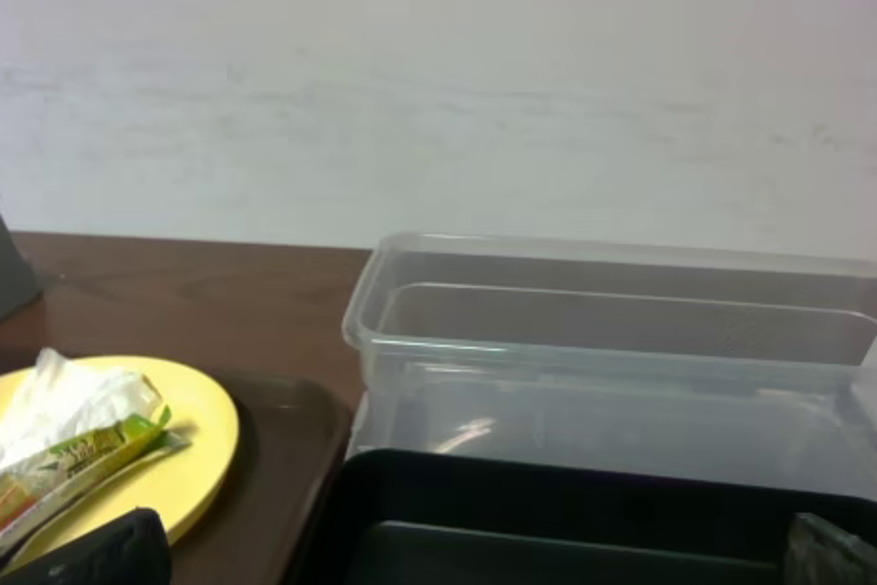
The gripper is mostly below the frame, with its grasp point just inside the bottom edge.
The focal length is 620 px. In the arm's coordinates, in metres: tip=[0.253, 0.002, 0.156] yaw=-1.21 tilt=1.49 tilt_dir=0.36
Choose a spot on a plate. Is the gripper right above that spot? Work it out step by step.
Plate: pixel (201, 423)
Spot straight below the gripper: below the picture
Error right in the picture ≈ -0.153 m
Error up in the picture ≈ 0.219 m
Picture right, in the arm's axes = (cos(yaw), sin(yaw)) = (cos(-1.21), sin(-1.21)) = (0.353, -0.936)
Picture up, in the arm's axes = (-sin(yaw), cos(yaw)) = (0.936, 0.353)
Move = error right · picture right + error up · picture up = -0.153 · (0.353, -0.936) + 0.219 · (0.936, 0.353) = (0.151, 0.221) m
New position = tip + move = (0.253, 0.002) + (0.151, 0.221) = (0.404, 0.223) m
Distance to move = √(0.151² + 0.221²) = 0.268 m
Lined up (within 0.02 m)? 0.268 ≥ 0.02, so no
